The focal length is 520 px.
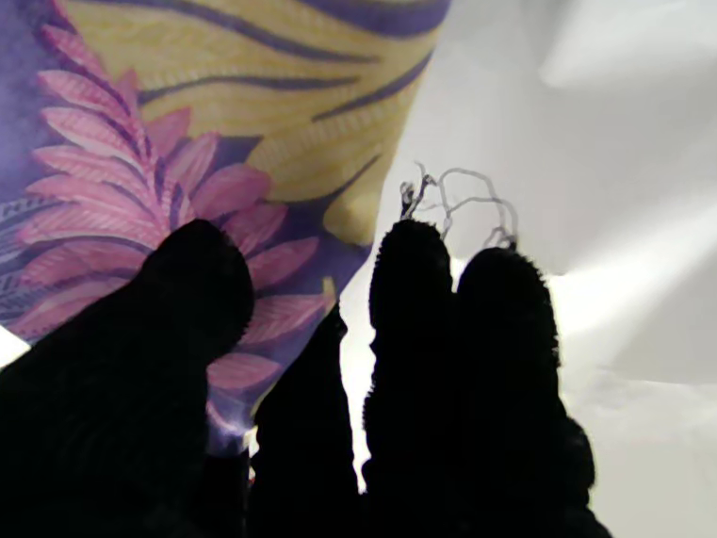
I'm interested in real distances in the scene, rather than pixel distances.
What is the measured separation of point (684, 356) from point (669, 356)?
16 millimetres

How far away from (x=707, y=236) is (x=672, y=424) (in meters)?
0.214

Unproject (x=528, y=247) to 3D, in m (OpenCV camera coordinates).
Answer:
(0.204, -0.025, 0.651)

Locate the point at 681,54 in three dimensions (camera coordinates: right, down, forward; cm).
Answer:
(32.3, -21.5, 56.0)

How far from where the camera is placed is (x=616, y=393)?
664 mm

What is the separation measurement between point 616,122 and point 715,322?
239mm

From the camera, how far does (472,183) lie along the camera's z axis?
0.665 meters

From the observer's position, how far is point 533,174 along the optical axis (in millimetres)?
643

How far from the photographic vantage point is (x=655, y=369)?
0.627 m

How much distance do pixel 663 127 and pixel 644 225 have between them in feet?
0.337

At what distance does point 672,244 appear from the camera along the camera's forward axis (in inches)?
23.28

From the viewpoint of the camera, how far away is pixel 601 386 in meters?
0.679

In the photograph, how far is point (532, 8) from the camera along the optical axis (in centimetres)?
61.9

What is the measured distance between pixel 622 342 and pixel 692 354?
2.98 inches

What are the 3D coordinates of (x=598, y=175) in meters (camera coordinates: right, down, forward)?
(0.268, -0.104, 0.614)

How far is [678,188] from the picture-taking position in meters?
0.577

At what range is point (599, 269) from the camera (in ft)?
2.049

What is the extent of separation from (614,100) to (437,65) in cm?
20.4
